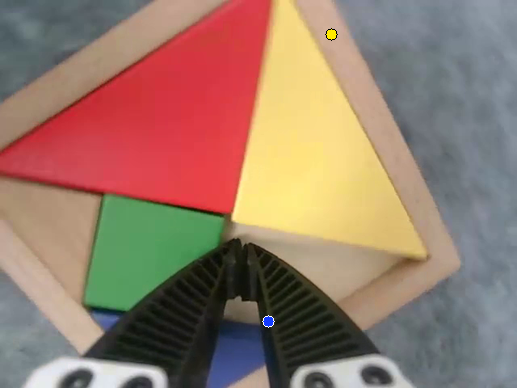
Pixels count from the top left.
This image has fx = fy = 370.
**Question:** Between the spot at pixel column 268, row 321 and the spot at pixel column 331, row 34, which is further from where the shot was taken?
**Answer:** the spot at pixel column 331, row 34

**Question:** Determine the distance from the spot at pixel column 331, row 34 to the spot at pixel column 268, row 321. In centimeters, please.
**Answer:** 8.8 centimetres

